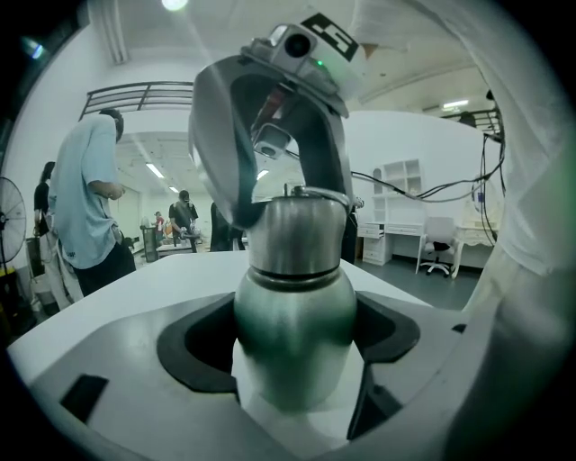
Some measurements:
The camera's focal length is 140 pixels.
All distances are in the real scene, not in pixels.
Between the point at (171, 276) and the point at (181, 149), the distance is 3.68 m.
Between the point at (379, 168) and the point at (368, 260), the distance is 2.25 m.
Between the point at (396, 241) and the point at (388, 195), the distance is 1.19 m.
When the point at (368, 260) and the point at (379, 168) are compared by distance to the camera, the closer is the point at (379, 168).
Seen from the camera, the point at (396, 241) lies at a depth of 2.94 m.
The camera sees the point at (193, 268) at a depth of 0.33 m.
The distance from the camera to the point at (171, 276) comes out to 0.26 m.
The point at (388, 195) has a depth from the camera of 2.73 m.
